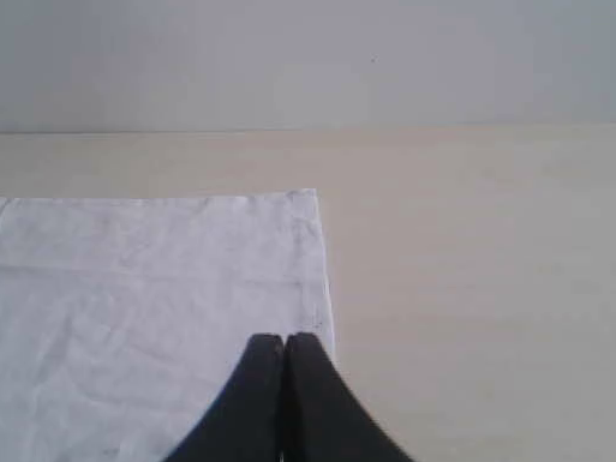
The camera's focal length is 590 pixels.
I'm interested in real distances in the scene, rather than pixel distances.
the point at (384, 151) / the point at (524, 389) distance = 0.316 m
sensor-to-point at (141, 66) distance = 0.623 m
sensor-to-point at (579, 209) distance = 0.526 m
closest to lens, the point at (524, 389) or the point at (606, 5) = the point at (524, 389)
distance the point at (606, 5) to the point at (141, 66) = 0.472 m
viewer distance to the point at (384, 151) = 0.619 m
the point at (7, 123) observed depth = 0.663 m
the point at (49, 81) depth = 0.632 m
